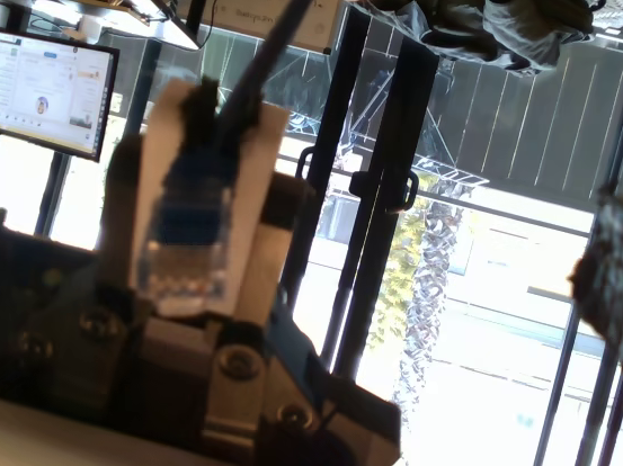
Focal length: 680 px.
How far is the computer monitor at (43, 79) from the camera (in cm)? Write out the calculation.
Actual size ≈ 32.7 cm
Edge pixels: (33, 141), (51, 39)
Size in the image = √((51 − 33)² + (141 − 39)²) = 104 px
Depth = focal length × actual size / size in the image = 680 × 32.7 / 104 = 213.8 cm
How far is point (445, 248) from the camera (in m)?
3.257
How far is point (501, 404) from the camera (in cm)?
311.4
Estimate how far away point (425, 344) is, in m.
3.230
